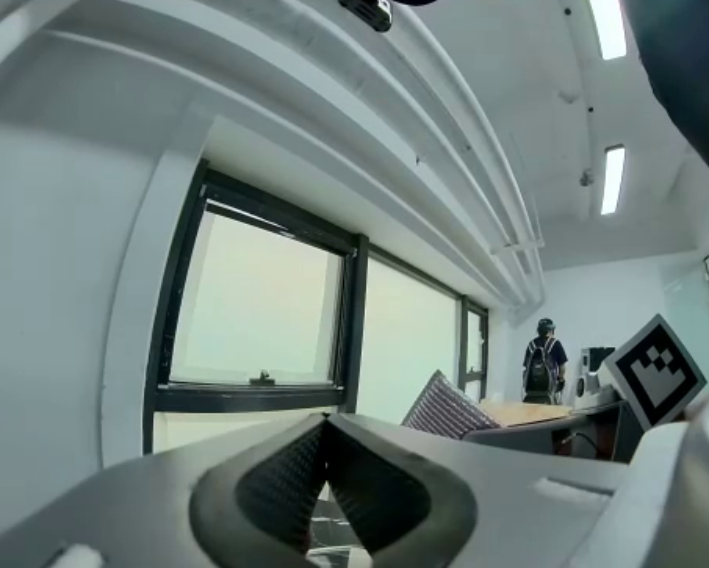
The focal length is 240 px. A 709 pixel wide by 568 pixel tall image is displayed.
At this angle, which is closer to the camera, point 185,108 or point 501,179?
point 185,108

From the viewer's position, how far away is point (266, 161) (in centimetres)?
81.3

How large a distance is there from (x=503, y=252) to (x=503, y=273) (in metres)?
0.61

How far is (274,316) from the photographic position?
1.02 m

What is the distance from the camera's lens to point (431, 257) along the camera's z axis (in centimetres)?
160.3

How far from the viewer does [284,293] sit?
1068mm

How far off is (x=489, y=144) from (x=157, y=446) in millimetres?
1787

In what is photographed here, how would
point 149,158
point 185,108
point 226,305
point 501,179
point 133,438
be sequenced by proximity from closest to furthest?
point 133,438, point 149,158, point 185,108, point 226,305, point 501,179

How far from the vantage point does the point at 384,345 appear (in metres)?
1.49

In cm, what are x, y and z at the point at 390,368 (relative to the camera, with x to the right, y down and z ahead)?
(24.8, 56.1, 151.6)

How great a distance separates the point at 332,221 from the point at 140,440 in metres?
1.21

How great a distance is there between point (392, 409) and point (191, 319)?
1.35 meters

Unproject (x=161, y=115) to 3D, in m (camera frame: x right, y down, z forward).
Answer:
(-0.532, -0.505, 0.469)

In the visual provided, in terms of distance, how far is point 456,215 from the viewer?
147.2 cm

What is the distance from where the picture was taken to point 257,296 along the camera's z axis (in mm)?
973

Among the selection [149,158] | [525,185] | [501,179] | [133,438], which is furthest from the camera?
[525,185]

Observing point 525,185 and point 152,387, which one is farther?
point 525,185

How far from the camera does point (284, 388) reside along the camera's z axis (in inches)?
37.09

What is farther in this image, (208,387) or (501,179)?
(501,179)

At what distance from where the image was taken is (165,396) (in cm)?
59.4

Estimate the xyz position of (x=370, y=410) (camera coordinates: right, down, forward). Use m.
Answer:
(0.110, 0.775, 1.335)

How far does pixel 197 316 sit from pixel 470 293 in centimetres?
244.1

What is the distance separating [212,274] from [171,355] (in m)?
0.36
